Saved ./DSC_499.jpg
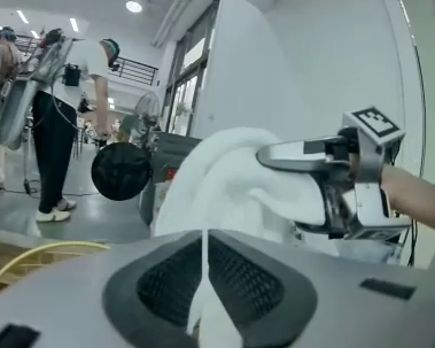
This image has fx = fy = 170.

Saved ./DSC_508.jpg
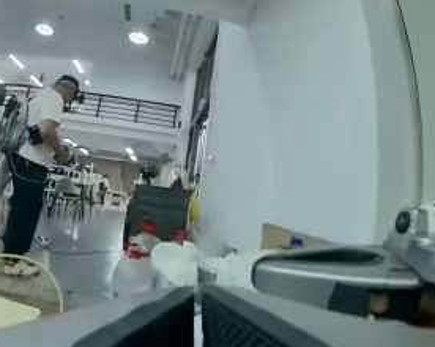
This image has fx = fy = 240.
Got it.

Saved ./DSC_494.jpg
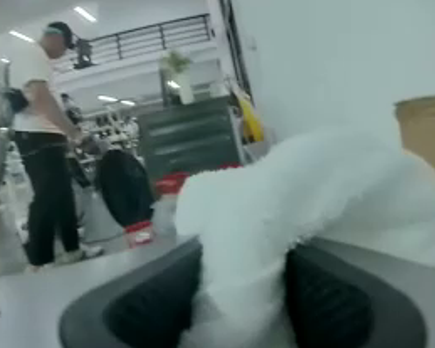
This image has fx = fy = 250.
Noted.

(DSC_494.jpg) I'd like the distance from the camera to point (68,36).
1.424 m
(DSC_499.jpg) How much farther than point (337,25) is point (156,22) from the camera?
3.764 m
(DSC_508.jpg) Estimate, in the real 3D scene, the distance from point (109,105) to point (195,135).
3.061 m
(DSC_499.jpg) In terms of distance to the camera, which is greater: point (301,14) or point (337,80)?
point (301,14)
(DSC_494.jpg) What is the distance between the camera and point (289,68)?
1.011 m
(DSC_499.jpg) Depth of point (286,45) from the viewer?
1.197 m
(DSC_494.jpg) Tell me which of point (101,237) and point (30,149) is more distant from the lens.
point (101,237)
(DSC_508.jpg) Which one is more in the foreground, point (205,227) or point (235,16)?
point (235,16)
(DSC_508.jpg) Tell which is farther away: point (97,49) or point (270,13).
point (97,49)
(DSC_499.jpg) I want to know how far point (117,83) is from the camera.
5.159 m
